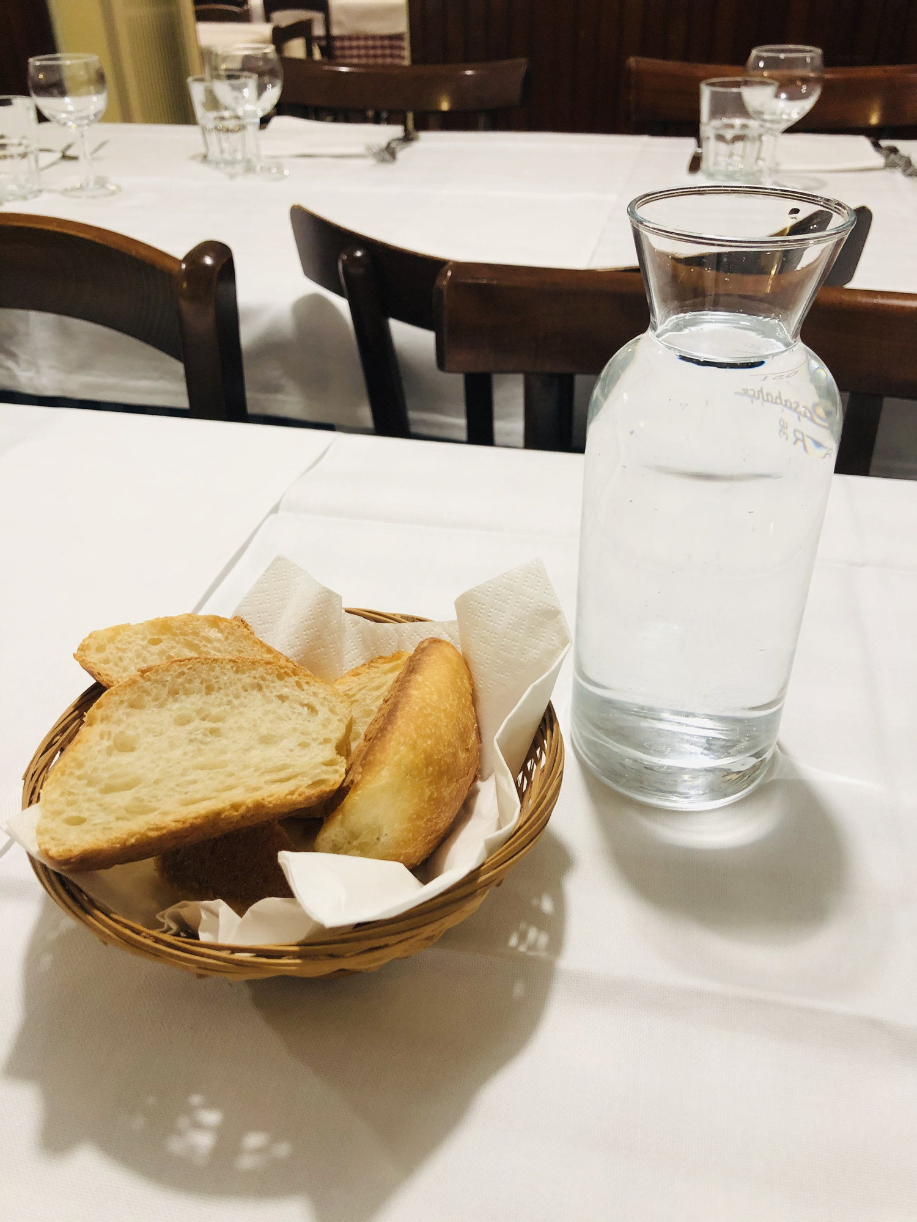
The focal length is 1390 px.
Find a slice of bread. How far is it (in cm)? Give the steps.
Location: (191, 757)
Edge pixels: (39, 816), (345, 701)
Size in pixels = √((345 − 39)² + (816 − 701)²) = 327 px
Real size ≈ 12.2 cm
Distance from the camera = focal length × real size ÷ size in pixels = 1390 × 12.2 ÷ 327 = 51.9 cm
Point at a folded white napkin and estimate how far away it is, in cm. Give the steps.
Location: (321, 137)
Edge pixels: (260, 138), (400, 133)
Size in pixels = √((400 − 260)² + (138 − 133)²) = 140 px
Real size ≈ 17.7 cm
Distance from the camera = focal length × real size ÷ size in pixels = 1390 × 17.7 ÷ 140 = 175.7 cm
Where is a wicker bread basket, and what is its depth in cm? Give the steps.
Location: (337, 944)
Edge pixels: (51, 897), (528, 849)
Size in pixels = √((528 − 51)² + (897 − 849)²) = 479 px
Real size ≈ 16.3 cm
Distance from the camera = focal length × real size ÷ size in pixels = 1390 × 16.3 ÷ 479 = 47.3 cm
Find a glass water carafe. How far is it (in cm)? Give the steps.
Location: (704, 495)
Edge pixels: (660, 803), (748, 187)
Size in pixels = √((748 − 660)² + (803 − 187)²) = 622 px
Real size ≈ 24.7 cm
Distance from the camera = focal length × real size ÷ size in pixels = 1390 × 24.7 ÷ 622 = 55.2 cm
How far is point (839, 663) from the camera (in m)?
0.691
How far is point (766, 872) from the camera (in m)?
0.567
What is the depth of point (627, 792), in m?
0.607
